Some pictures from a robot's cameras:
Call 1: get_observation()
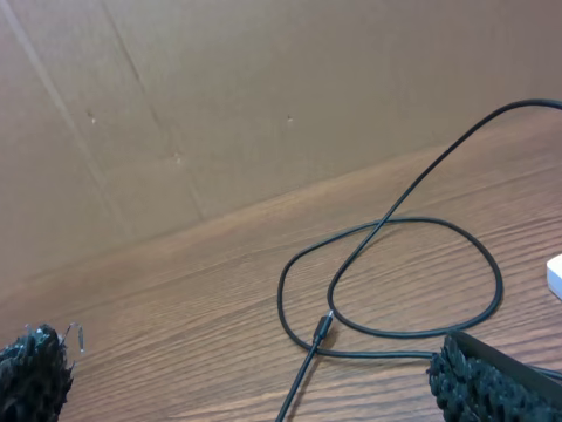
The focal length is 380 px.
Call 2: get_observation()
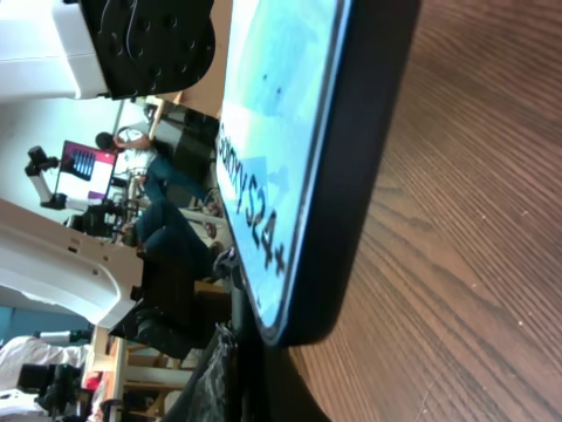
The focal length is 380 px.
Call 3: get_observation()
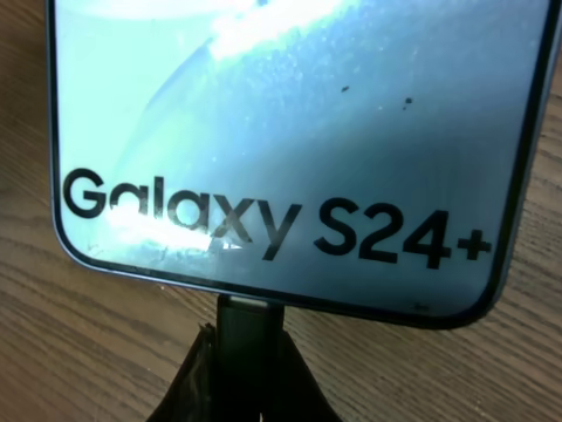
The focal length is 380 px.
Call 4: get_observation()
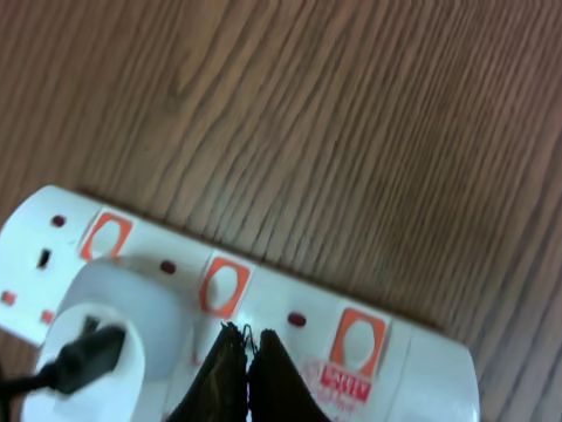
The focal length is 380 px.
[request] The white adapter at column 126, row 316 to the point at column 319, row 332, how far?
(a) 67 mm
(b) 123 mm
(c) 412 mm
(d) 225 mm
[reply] a
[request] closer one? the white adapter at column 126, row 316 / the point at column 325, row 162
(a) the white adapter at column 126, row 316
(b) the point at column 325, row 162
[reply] a
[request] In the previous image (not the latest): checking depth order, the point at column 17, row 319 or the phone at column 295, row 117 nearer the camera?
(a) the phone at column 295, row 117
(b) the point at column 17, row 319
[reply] a
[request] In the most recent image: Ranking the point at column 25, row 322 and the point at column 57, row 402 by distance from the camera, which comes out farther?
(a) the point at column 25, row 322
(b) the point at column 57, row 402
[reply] a
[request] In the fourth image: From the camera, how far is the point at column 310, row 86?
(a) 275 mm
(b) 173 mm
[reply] b
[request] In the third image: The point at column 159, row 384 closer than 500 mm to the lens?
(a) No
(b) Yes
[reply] b
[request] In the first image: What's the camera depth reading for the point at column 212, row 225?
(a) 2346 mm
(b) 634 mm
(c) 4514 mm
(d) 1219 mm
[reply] b
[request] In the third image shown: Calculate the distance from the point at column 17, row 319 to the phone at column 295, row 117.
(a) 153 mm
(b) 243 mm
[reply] b
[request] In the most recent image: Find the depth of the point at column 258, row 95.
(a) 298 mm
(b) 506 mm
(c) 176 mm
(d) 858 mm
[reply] c
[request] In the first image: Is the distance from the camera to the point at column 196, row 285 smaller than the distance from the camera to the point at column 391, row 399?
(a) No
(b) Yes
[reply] a
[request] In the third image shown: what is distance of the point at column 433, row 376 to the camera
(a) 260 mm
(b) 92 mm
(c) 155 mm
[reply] c
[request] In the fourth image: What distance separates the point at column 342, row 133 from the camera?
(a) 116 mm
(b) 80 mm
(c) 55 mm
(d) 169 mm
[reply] d
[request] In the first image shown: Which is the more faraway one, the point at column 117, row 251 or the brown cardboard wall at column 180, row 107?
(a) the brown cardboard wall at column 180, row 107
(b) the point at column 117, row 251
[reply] b
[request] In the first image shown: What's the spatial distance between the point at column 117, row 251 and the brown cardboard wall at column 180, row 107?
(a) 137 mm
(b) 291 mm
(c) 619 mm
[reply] b
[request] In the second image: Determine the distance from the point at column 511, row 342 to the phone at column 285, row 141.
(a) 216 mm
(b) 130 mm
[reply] a
